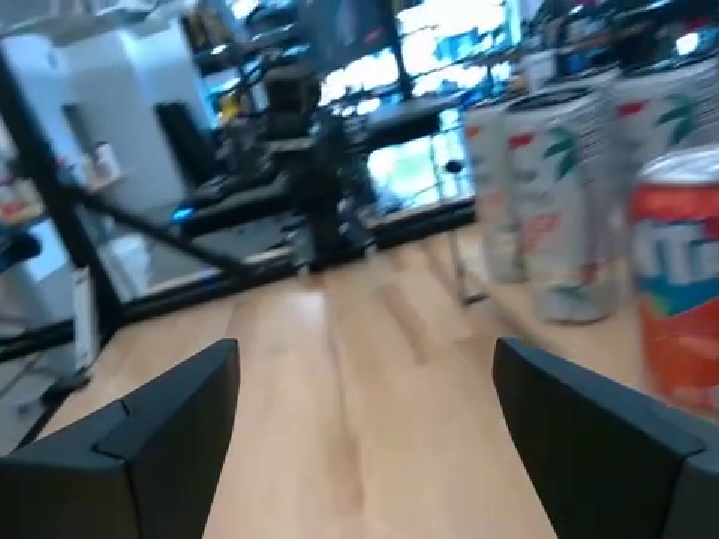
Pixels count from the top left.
Quick one: depth of point [495, 159] (inches)? Tell me briefly. -> From the viewpoint of this photo, point [495, 159] is 15.6 inches away.
Distance from point [331, 280] to point [146, 270] (inches)? Tell me briefly. -> The vector from point [146, 270] to point [331, 280] has a length of 14.8 inches.
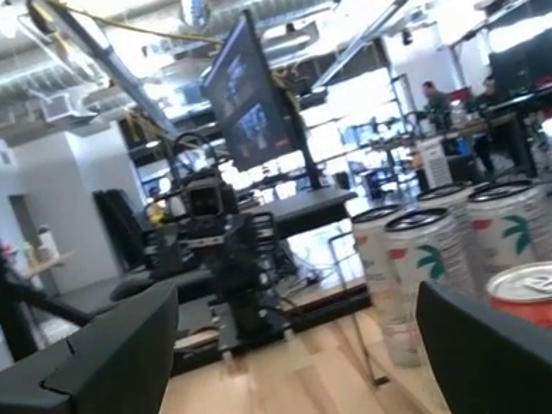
Quick one: depth of point [356, 327] (inches)? Tell me briefly. -> From the viewpoint of this photo, point [356, 327] is 27.6 inches away.
Distance from point [276, 352] to point [506, 123] (inches)? Tell me briefly. -> The vector from point [506, 123] to point [276, 352] has a length of 179.8 inches.
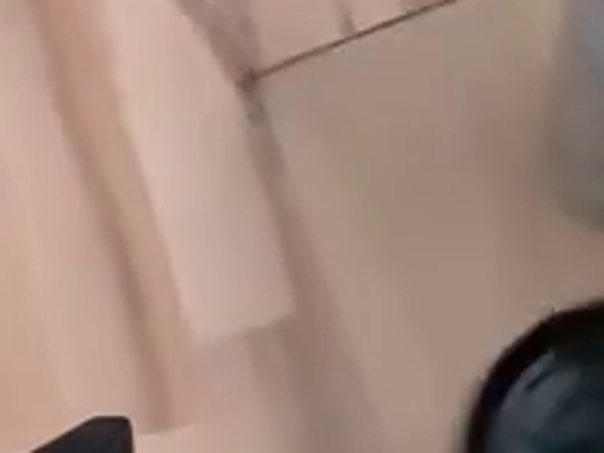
Quick one: depth of point [426, 232] (inches)? Tell me briefly. -> From the viewpoint of this photo, point [426, 232] is 12.2 inches away.
Distance from point [426, 232] to point [97, 124] (inches)? Tell me briefly. -> The vector from point [97, 124] to point [426, 232] has a length of 5.9 inches.
